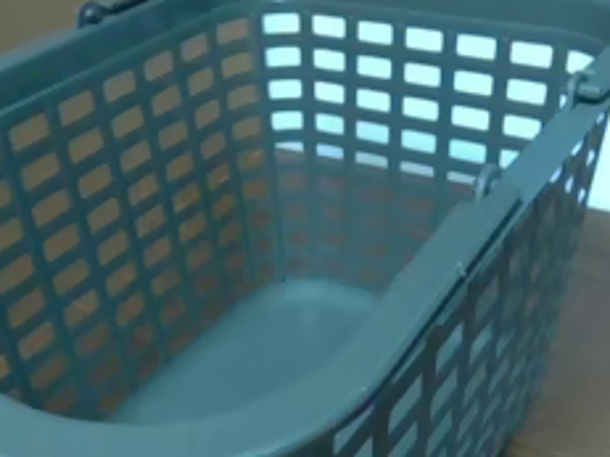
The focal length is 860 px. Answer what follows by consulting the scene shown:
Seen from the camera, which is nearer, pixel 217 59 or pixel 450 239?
pixel 450 239

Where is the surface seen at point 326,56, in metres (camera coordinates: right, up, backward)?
(0.014, 0.119, -0.610)

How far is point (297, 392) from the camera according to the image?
0.205m

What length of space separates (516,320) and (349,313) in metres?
0.273

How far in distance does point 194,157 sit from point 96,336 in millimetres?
139

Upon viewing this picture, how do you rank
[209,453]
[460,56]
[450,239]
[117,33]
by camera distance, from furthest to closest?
1. [460,56]
2. [117,33]
3. [450,239]
4. [209,453]

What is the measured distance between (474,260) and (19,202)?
11.26 inches

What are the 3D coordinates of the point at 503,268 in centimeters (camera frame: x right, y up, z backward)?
(8.0, -1.6, -34.7)

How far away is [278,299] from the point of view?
69.5 cm

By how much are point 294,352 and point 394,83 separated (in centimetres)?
20.9

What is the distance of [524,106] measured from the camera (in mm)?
539

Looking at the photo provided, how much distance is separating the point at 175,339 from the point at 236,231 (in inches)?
3.77

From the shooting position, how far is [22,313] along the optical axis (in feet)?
1.631

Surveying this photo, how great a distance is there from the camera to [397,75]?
1.885 ft

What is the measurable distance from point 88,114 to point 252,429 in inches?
13.39

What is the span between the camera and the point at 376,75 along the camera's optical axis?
0.605 meters

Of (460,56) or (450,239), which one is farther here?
(460,56)

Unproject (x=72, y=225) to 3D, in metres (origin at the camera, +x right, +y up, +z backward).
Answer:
(-0.137, 0.001, -0.506)

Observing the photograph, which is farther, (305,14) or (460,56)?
(305,14)

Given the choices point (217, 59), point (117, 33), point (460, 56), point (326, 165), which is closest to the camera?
point (117, 33)

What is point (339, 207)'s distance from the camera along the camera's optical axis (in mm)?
655

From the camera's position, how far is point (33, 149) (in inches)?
18.22

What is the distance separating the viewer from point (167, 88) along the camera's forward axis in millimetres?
555
